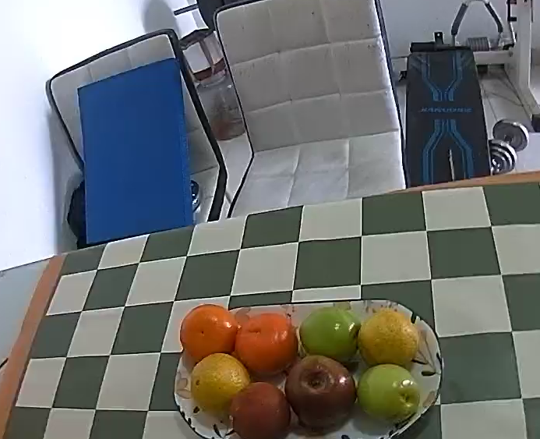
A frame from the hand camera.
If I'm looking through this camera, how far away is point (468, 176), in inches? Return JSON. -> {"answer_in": 56.8}
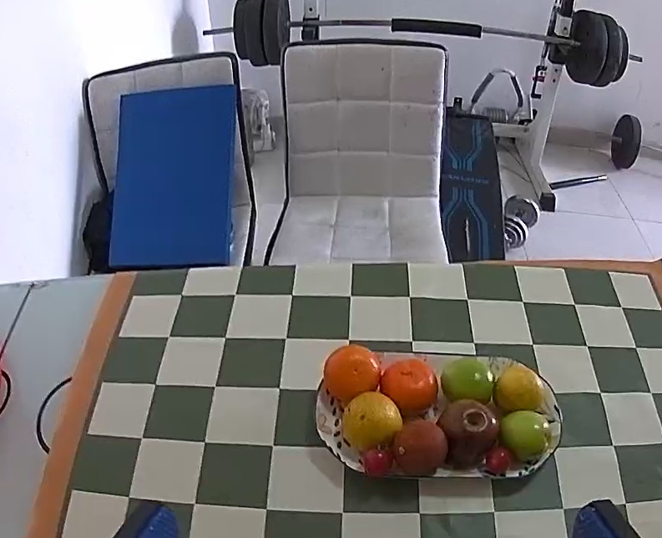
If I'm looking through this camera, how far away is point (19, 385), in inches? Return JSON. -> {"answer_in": 23.5}
